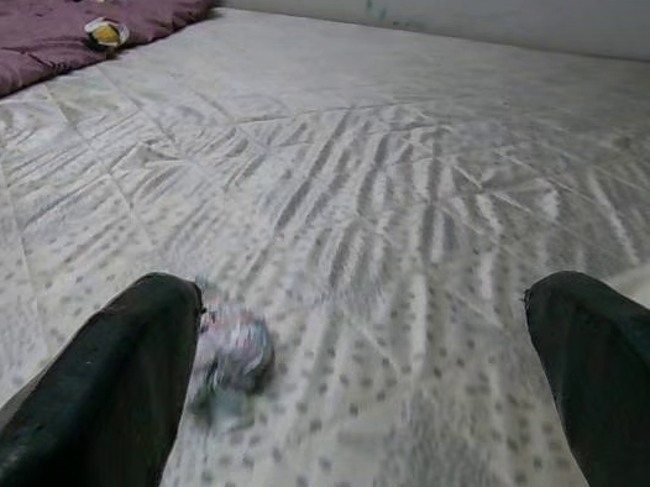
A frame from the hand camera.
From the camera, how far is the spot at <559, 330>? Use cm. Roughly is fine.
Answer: 9 cm
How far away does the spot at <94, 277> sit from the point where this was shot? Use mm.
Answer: 404 mm
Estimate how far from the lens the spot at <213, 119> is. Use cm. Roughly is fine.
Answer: 71 cm
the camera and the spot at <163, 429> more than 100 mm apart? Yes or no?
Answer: no
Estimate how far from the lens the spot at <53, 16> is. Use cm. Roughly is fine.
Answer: 98 cm
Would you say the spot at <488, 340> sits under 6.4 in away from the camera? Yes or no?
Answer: no
